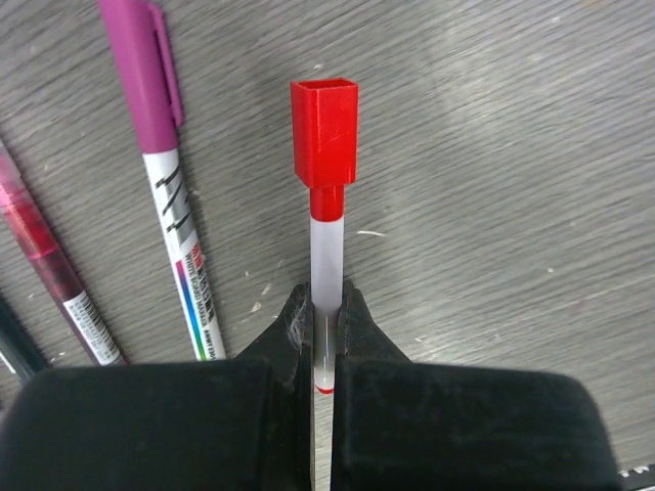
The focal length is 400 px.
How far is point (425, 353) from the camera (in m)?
0.16
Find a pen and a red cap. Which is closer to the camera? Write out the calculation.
Pen: pixel (31, 229), depth: about 12.9 cm
Red cap: pixel (323, 104), depth: about 8.7 cm
Compare the depths: 8.7 < 12.9
Closer to the camera: red cap
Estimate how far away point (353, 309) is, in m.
0.12
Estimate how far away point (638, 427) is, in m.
0.18
